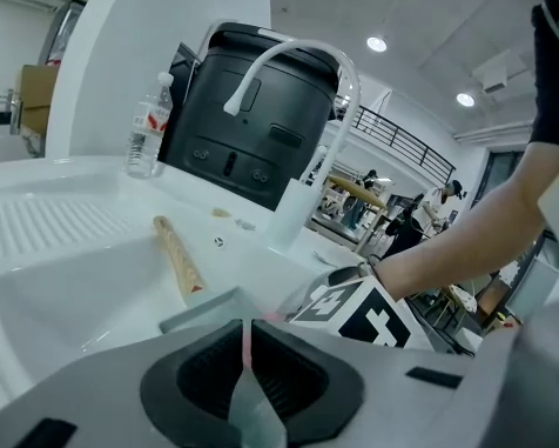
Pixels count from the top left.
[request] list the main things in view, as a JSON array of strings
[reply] ["white sink", "white faucet", "clear plastic bottle", "large black container", "wooden handle", "black-and-white marker cube", "person's arm", "black railing", "ceiling lights"]
[request] What's the length of the vector from the spot at 112,329 to the spot at 229,218? In m, please. A rough figure will do. Format: JSON
[reply] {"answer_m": 0.27}
[request] The plastic bottle at 145,127 is how far from the spot at 123,97? In m, please. A rough figure will do. Format: JSON
[reply] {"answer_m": 0.17}
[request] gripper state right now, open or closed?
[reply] The gripper looks closed, with its soft black fingers together around a thin pinkish tool.
[request] what depth is the spot at 139,191 at
In m, please. A rough figure will do. Format: JSON
[reply] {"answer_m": 0.30}
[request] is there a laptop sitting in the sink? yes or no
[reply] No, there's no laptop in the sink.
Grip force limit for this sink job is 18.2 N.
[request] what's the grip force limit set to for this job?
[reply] The grip force limit is 18.2 N.
[request] Between the spot at 112,329 and the plastic bottle at 145,127, which is further from where the shot was taken? Format: JSON
[reply] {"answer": "plastic bottle at 145,127"}
